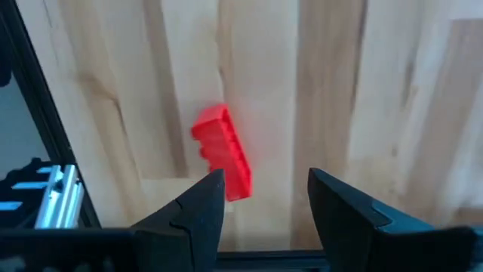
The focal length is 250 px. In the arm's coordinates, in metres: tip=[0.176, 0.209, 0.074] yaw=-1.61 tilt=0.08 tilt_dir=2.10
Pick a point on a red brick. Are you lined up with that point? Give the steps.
Red brick: at (221, 153)
Where the gripper would land: (267, 116)
Error right in the picture ≈ -0.030 m
Error up in the picture ≈ -0.016 m
Picture right, in the arm's axes = (cos(yaw), sin(yaw)) = (cos(-1.61), sin(-1.61)) = (-0.039, -0.999)
Picture up, in the arm's axes = (-sin(yaw), cos(yaw)) = (0.999, -0.039)
Move = error right · picture right + error up · picture up = -0.030 · (-0.039, -0.999) + (-0.016) · (0.999, -0.039) = (-0.015, 0.031) m
Goal = tip + move = (0.176, 0.209) + (-0.015, 0.031) = (0.161, 0.240) m
Length of the move = √((-0.015)² + 0.031²) = 0.034 m
Lined up (within 0.02 m)? 0.034 ≥ 0.02, so no
